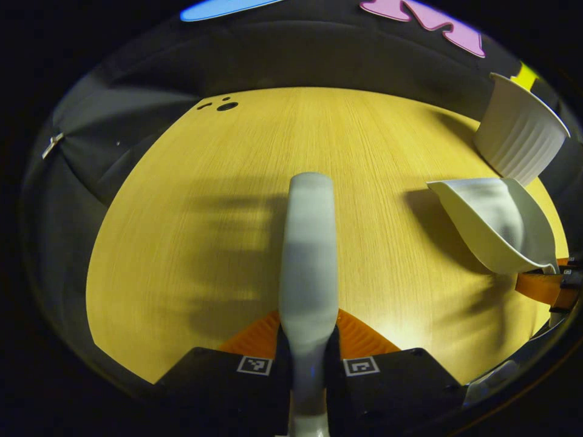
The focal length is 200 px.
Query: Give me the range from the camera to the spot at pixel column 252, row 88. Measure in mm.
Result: around 464 millimetres
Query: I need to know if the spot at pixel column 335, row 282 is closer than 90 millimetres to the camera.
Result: no
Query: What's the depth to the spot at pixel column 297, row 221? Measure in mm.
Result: around 134 millimetres
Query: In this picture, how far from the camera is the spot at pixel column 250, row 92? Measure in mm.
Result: around 451 millimetres
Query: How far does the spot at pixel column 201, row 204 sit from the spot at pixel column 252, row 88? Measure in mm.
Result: around 491 millimetres
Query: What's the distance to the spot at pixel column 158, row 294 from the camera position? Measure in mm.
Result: around 168 millimetres
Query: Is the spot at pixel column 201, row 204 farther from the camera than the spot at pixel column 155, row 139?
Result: no
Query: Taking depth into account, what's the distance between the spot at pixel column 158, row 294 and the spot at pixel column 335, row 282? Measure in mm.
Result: around 197 millimetres
